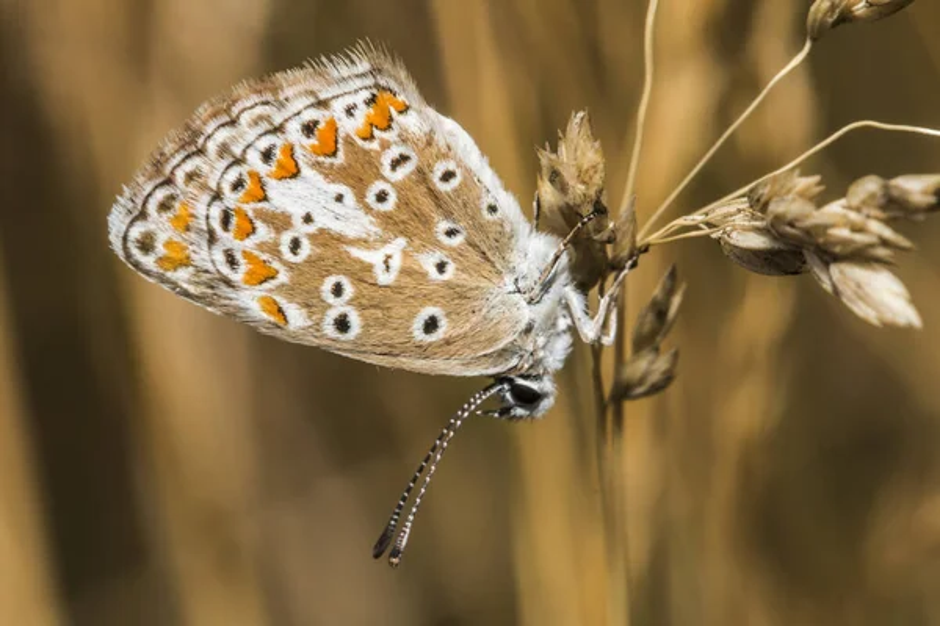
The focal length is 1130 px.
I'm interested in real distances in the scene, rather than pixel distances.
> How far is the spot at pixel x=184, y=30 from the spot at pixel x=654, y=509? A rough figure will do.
Somewhere around 3cm.
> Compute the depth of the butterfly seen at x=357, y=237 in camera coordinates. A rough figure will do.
4cm from the camera.
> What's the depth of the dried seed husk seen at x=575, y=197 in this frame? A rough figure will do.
Estimated at 3cm.
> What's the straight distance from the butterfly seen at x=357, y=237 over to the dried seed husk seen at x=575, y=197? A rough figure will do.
Straight line: 1cm.
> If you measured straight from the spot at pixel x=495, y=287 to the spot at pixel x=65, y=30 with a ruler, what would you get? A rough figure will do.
About 2cm apart.
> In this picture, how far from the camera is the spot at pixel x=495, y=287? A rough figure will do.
Its depth is about 4cm.
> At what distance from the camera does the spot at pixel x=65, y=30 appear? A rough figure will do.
Approximately 5cm.
